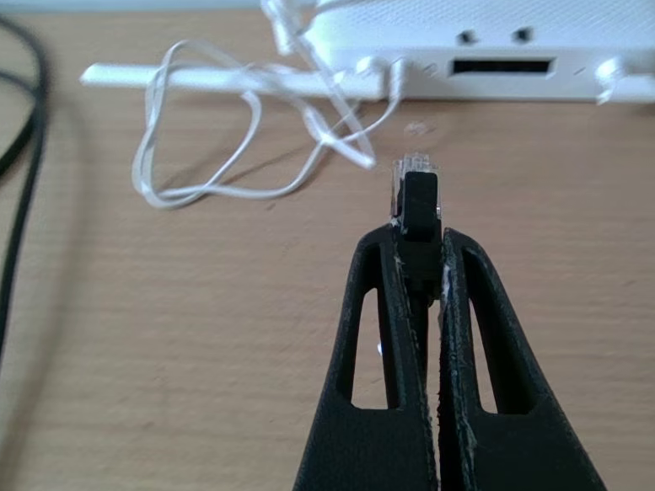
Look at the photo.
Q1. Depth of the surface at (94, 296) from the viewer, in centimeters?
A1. 24.4 centimeters

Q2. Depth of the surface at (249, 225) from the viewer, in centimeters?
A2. 26.4 centimeters

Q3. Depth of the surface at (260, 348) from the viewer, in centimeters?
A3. 21.6 centimeters

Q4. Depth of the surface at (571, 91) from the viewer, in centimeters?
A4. 29.3 centimeters

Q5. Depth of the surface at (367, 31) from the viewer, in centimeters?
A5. 30.2 centimeters

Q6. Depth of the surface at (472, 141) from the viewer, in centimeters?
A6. 28.3 centimeters

